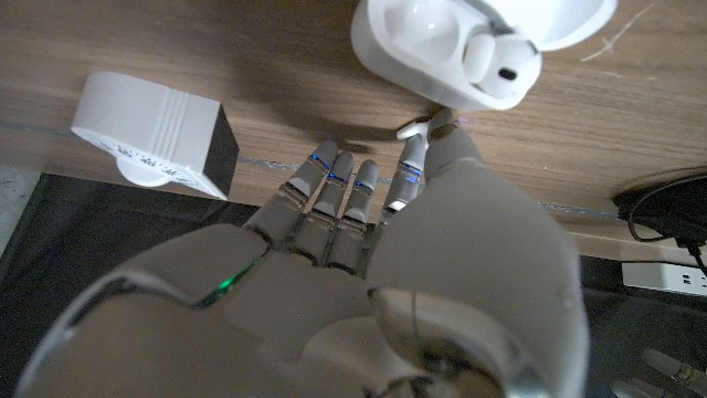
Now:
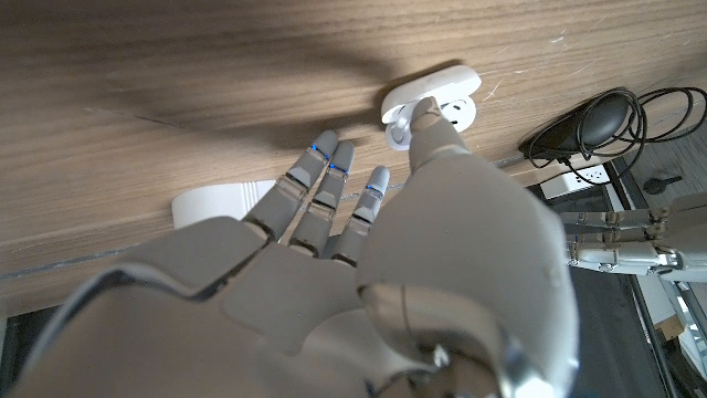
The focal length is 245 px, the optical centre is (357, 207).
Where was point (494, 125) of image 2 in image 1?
[591, 136]
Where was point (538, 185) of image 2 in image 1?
[618, 263]
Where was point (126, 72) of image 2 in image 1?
out of view
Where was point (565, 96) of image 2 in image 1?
out of view
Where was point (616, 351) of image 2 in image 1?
out of view
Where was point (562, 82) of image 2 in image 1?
out of view
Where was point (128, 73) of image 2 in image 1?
out of view
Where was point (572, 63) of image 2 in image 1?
out of view
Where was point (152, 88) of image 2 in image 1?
out of view
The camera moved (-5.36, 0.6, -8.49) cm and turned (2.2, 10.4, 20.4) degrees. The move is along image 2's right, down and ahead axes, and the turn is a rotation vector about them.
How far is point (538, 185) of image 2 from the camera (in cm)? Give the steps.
Match in image 1: (618, 263)
Lens distortion: small
With the camera's turn undone = (618, 263) rotated by (-2.2, -10.4, -20.4) degrees = (543, 190)
Shift in x = 543 - 538 = 5 px, too small to triangulate
Estimated depth ~ 71.0 cm
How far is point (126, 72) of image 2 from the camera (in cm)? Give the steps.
Match in image 1: out of view, so can't triangulate
Estimated depth ~ 9.9 cm
